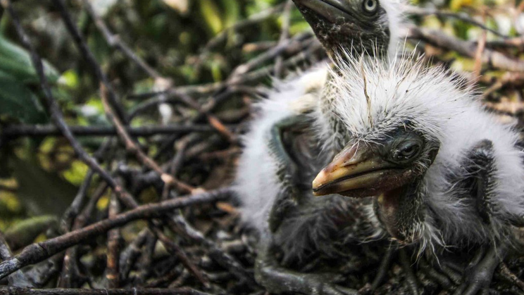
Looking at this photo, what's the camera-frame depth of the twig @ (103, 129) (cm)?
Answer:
36.8 cm
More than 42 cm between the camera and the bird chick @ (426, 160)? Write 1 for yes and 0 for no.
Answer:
0
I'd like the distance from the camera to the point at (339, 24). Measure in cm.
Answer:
29.2 cm
